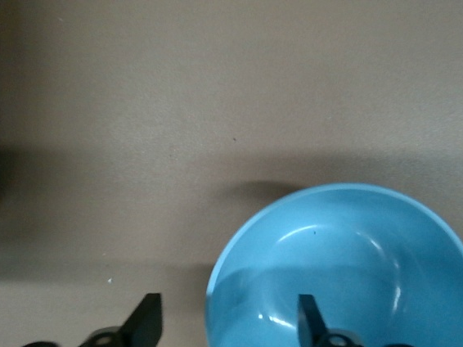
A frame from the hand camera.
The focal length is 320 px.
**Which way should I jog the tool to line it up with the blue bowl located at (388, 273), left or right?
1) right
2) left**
1)

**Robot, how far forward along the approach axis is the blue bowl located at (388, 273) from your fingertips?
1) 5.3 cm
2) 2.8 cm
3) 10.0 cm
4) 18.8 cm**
2)

